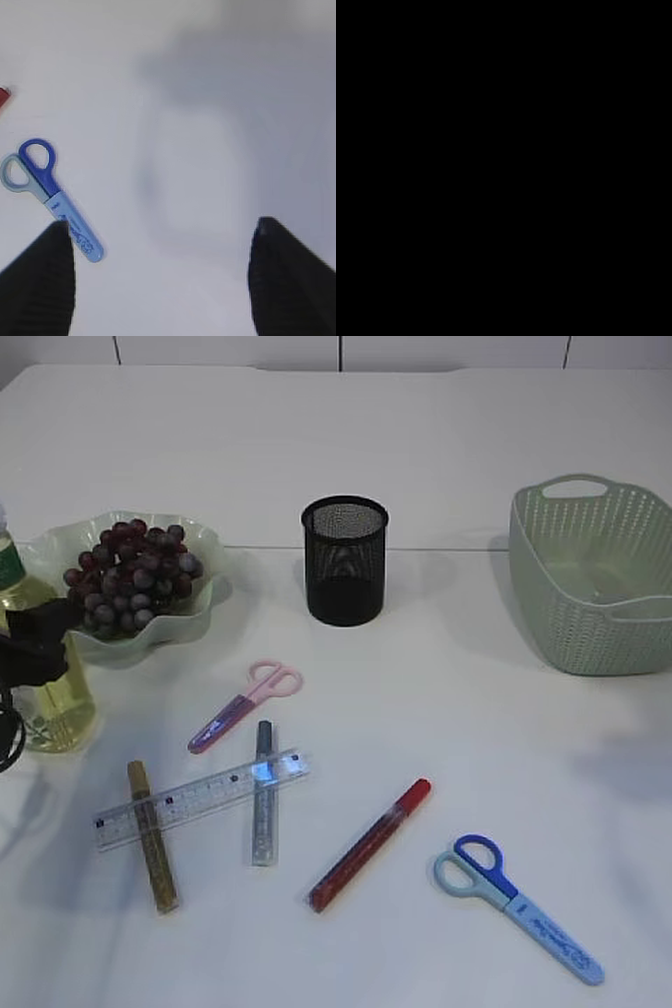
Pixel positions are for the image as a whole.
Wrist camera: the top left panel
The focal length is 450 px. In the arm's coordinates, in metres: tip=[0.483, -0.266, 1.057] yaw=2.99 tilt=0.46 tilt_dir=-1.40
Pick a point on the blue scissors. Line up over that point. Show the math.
Blue scissors: pixel (46, 196)
Where the gripper would land: (203, 169)
Error right in the picture ≈ -0.137 m
Error up in the picture ≈ -0.023 m
Picture right, in the arm's axes = (cos(yaw), sin(yaw)) = (cos(2.99), sin(2.99)) = (-0.989, 0.151)
Picture up, in the arm's axes = (-sin(yaw), cos(yaw)) = (-0.151, -0.989)
Move = error right × picture right + error up × picture up = -0.137 × (-0.989, 0.151) + (-0.023) × (-0.151, -0.989) = (0.139, 0.002) m
Goal = tip + move = (0.483, -0.266) + (0.139, 0.002) = (0.622, -0.264) m
Distance to move = √(0.139² + 0.002²) = 0.139 m
Already lined up (within 0.02 m)? 0.139 ≥ 0.02, so no
